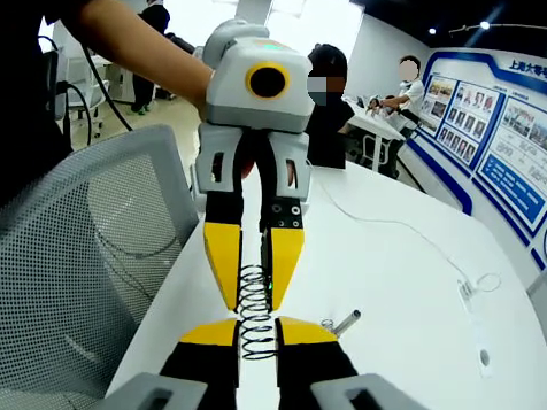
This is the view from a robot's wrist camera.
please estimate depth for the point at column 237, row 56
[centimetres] 12.7 centimetres
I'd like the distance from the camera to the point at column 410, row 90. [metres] 2.159 metres
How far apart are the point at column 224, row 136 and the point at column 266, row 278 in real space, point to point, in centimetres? 10.1 centimetres
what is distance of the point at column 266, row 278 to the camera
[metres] 0.137 metres
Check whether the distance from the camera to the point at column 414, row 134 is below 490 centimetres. yes
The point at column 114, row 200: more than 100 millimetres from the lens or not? yes
